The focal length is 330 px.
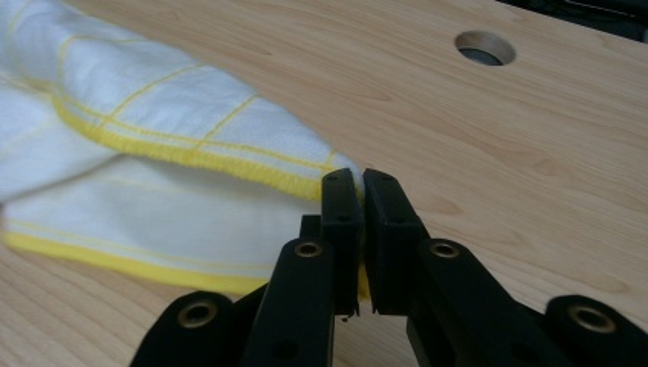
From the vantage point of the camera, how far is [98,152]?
0.175 m

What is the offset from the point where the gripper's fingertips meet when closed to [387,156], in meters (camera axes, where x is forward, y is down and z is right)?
(0.088, -0.022, 0.030)

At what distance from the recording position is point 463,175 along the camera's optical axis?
0.195 metres

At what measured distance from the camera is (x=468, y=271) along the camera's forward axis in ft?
0.213

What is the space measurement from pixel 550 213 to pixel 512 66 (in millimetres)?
134

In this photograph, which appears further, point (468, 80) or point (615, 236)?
point (468, 80)

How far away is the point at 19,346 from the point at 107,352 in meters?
0.035

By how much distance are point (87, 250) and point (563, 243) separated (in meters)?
0.236

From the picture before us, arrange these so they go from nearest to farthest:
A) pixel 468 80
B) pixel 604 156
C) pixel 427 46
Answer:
pixel 604 156
pixel 468 80
pixel 427 46

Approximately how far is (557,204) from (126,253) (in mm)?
227

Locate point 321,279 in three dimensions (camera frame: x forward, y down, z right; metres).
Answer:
(0.063, 0.018, 0.000)

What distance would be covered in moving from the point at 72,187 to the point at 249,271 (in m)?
0.106

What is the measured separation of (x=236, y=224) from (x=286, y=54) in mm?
149

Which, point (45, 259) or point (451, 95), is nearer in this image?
point (45, 259)

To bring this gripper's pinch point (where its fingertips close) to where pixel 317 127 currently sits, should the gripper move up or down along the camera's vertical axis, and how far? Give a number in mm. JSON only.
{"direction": "up", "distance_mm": 42}

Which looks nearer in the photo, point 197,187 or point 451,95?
point 197,187

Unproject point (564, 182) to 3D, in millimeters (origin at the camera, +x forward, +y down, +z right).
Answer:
(195, 0, 143)

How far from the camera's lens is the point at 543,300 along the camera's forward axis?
15.5 cm

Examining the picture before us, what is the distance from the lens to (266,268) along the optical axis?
6.02 inches

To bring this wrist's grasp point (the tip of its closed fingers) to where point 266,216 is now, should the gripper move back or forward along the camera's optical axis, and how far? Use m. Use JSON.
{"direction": "forward", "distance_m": 0.056}

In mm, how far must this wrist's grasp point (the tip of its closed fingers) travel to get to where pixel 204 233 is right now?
86

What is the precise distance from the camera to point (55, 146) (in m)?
0.179

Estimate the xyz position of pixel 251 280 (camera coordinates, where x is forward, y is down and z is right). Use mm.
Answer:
(148, 44, -32)

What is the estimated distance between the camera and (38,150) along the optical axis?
0.177 meters

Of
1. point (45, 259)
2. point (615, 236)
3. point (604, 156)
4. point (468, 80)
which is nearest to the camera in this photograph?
point (45, 259)

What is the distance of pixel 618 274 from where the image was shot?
16.3 cm

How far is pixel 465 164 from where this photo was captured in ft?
0.656
